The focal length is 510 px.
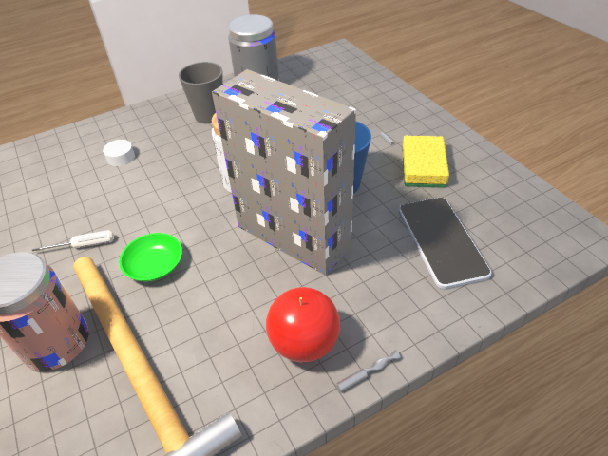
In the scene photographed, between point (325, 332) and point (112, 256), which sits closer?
point (325, 332)

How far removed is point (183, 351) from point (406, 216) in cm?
33.9

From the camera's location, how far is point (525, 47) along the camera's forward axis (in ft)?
8.488

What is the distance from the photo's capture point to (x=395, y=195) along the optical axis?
73.9cm

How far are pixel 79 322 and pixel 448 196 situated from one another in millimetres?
511

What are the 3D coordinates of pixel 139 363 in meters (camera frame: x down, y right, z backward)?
(0.144, -0.175, -0.539)

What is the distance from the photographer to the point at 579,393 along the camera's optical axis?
1316 millimetres

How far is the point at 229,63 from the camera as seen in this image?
216.4 centimetres

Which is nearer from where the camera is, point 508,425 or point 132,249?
point 132,249

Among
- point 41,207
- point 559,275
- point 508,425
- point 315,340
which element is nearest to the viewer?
point 315,340

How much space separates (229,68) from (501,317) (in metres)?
1.859

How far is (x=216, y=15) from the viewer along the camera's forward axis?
2006 mm

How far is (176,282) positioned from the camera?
645mm

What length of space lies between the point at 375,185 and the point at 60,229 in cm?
45.8

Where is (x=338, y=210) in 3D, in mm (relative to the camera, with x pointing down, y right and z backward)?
(-20, 40, -588)

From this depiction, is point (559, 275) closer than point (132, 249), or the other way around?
point (559, 275)

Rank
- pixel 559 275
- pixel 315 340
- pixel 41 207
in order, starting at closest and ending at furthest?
1. pixel 315 340
2. pixel 559 275
3. pixel 41 207

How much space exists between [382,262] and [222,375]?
0.797 feet

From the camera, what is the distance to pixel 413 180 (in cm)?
74.0

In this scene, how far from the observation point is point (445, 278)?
0.620m

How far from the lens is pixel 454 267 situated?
631mm

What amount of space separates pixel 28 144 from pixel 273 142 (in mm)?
547

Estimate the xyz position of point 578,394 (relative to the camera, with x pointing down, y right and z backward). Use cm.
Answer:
(43.1, 70.9, -131.5)
